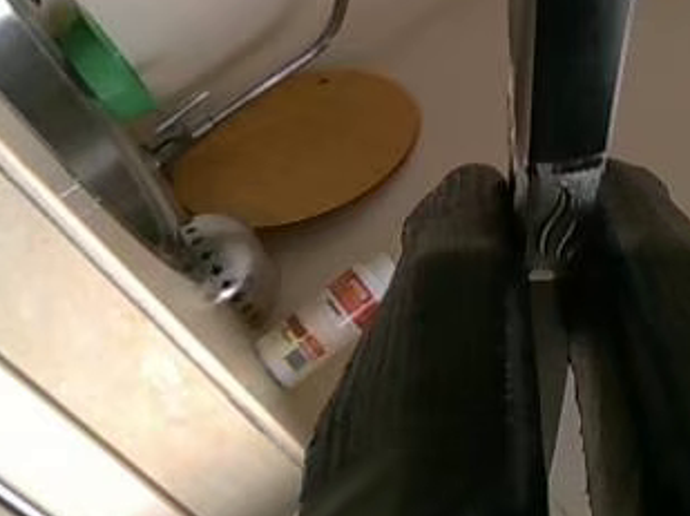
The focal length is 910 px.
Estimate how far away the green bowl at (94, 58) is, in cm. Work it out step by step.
Actual size ≈ 11.3 cm
Endpoints: (70, 25), (137, 114)
Size in the image = sqrt((137 - 70)^2 + (114 - 25)^2) = 111 px
Distance from the camera = focal length * actual size / size in the image = 910 * 11.3 / 111 = 92.6 cm
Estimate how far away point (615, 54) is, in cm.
7.2
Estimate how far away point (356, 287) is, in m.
0.74
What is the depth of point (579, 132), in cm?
7.7
